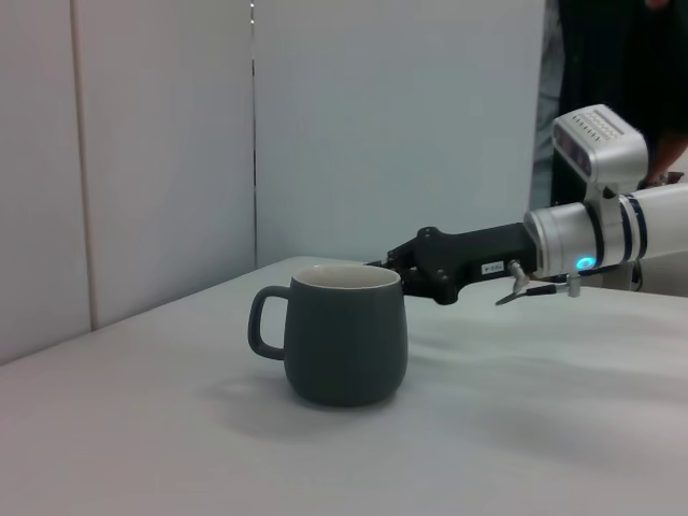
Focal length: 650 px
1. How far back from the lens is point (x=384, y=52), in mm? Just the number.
828
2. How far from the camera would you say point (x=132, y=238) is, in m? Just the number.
0.666
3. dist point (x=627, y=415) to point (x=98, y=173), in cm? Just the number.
48.4
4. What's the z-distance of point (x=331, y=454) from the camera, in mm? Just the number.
401
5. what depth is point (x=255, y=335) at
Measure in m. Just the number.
0.522
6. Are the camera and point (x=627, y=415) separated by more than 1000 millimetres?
No
